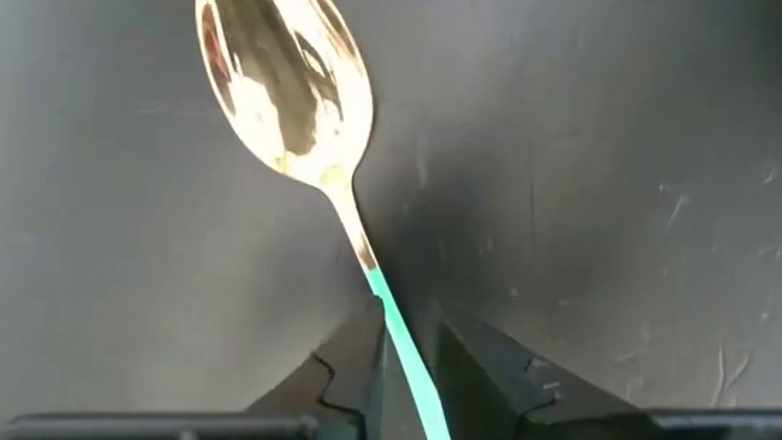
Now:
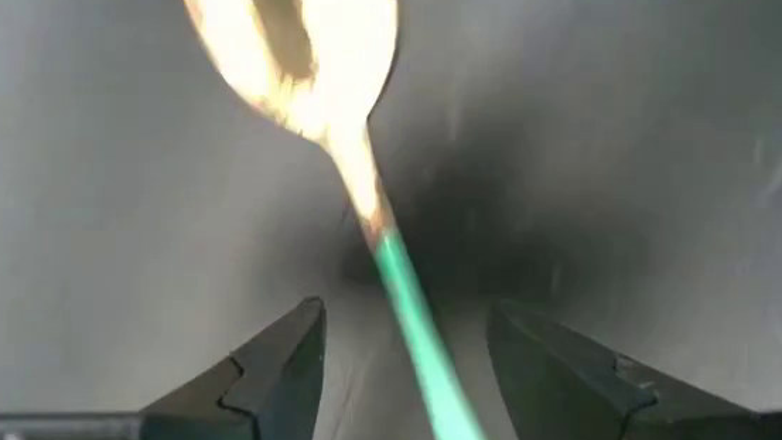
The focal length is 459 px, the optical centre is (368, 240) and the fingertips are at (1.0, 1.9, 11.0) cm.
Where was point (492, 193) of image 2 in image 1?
[460, 223]
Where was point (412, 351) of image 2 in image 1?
[401, 357]
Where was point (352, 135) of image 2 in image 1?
[343, 184]
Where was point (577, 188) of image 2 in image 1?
[527, 218]
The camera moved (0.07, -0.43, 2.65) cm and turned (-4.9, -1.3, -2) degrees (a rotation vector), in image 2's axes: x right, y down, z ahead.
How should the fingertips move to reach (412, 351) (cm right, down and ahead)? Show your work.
In image 1: (401, 357)
Lens distortion: small
Without the rotation = (401, 357) rotated by (4.9, 1.3, 2) degrees = (407, 317)
Parallax in y = 317 - 351 = -34 px
Pixels from centre = 317 - 240 = 77 px
Depth = (focal length · move down - pixels from centre · move ahead) / parallax = (459 · (-0.43) - 77 · 2.65) / (-34) = (-197.37 - 204.05) / (-34) = -401.42 / (-34) = 11.8 cm
Right of the camera = (x - centre x) · depth / focal length = (412 - 368) · 11.8 / 459 = 1.1 cm
Down from the camera = (y - centre y) · depth / focal length = (351 - 240) · 11.8 / 459 = 2.9 cm
From the fingertips = (right, down, depth) - fingertips = (1.1, 2.9, 11.8) - (1.0, 1.9, 11.0) = (0.1, 1.0, 0.8) cm
Would closing now pinch that exact spot? maybe
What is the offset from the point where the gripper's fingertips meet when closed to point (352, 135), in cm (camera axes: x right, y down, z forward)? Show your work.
In image 1: (343, 184)
Lens distortion: small
Without the rotation = (343, 184) rotated by (4.9, 1.3, 2) degrees = (356, 143)
Parallax in y = 143 - 135 = 8 px, too small to triangulate
Estimated depth ≈ 11.6 cm
Right of the camera = (x - centre x) · depth / focal length = (352 - 368) · 11.6 / 459 = -0.4 cm
Down from the camera = (y - centre y) · depth / focal length = (135 - 240) · 11.6 / 459 = -2.7 cm
From the fingertips = (right, down, depth) - fingertips = (-0.4, -2.7, 11.6) - (1.0, 1.9, 11.0) = (-1.4, -4.6, 0.6) cm
Would closing now pinch that exact spot? no
